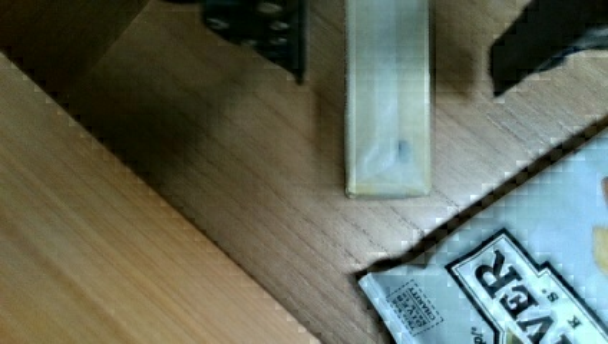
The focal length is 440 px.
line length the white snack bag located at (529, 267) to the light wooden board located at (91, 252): 5 inches
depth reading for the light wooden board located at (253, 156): 8 inches
